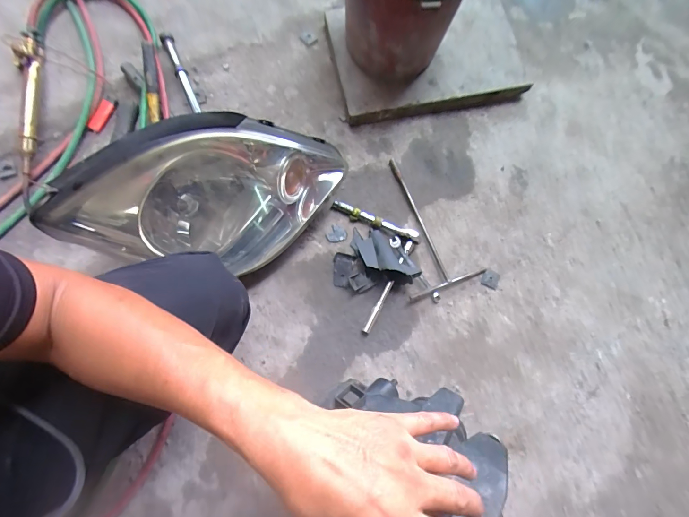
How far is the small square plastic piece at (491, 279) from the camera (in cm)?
68.3
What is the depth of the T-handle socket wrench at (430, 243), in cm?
69.3
